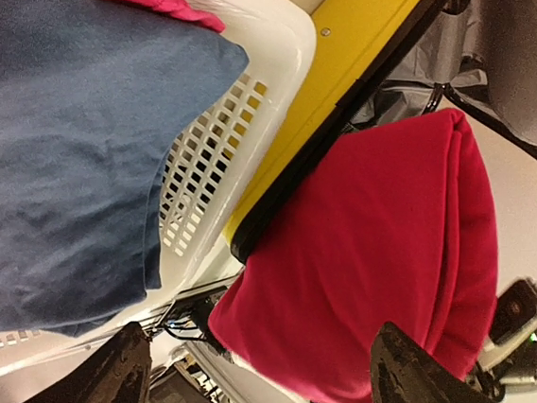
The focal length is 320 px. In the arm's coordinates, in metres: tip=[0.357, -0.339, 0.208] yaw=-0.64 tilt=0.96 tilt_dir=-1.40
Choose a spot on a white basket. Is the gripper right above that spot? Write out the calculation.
White basket: at (216, 154)
Going straight down, the gripper lands at: (79, 132)
Gap right in the picture ≈ 0.066 m
Gap up in the picture ≈ -0.079 m
Picture right, in the arm's axes = (cos(yaw), sin(yaw)) = (cos(-0.64), sin(-0.64)) = (0.802, -0.597)
Picture up, in the arm's axes = (-sin(yaw), cos(yaw)) = (0.597, 0.802)
Move = gap right · picture right + gap up · picture up = 0.066 · (0.802, -0.597) + (-0.079) · (0.597, 0.802) = (0.006, -0.103) m
New position = tip + move = (0.357, -0.339) + (0.006, -0.103) = (0.363, -0.442) m
Length of the move = √(0.006² + (-0.103)²) = 0.103 m
Lined up (within 0.02 m)? 0.103 ≥ 0.02, so no
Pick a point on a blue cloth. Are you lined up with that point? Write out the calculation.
Blue cloth: at (86, 85)
Going straight down, the gripper lands at: (79, 132)
Gap right in the picture ≈ 0.013 m
Gap up in the picture ≈ 0.030 m
Picture right, in the arm's axes = (cos(yaw), sin(yaw)) = (cos(-0.64), sin(-0.64)) = (0.802, -0.597)
Picture up, in the arm's axes = (-sin(yaw), cos(yaw)) = (0.597, 0.802)
Move = gap right · picture right + gap up · picture up = 0.013 · (0.802, -0.597) + 0.030 · (0.597, 0.802) = (0.028, 0.016) m
New position = tip + move = (0.357, -0.339) + (0.028, 0.016) = (0.385, -0.323) m
Length of the move = √(0.028² + 0.016²) = 0.032 m
Lined up (within 0.02 m)? 0.032 ≥ 0.02, so no
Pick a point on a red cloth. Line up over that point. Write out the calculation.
Red cloth: at (384, 236)
Going straight down, the gripper lands at: (79, 132)
Gap right in the picture ≈ 0.109 m
Gap up in the picture ≈ -0.098 m
Picture right, in the arm's axes = (cos(yaw), sin(yaw)) = (cos(-0.64), sin(-0.64)) = (0.802, -0.597)
Picture up, in the arm's axes = (-sin(yaw), cos(yaw)) = (0.597, 0.802)
Move = gap right · picture right + gap up · picture up = 0.109 · (0.802, -0.597) + (-0.098) · (0.597, 0.802) = (0.029, -0.144) m
New position = tip + move = (0.357, -0.339) + (0.029, -0.144) = (0.386, -0.483) m
Length of the move = √(0.029² + (-0.144)²) = 0.147 m
Already lined up (within 0.02 m)? 0.147 ≥ 0.02, so no
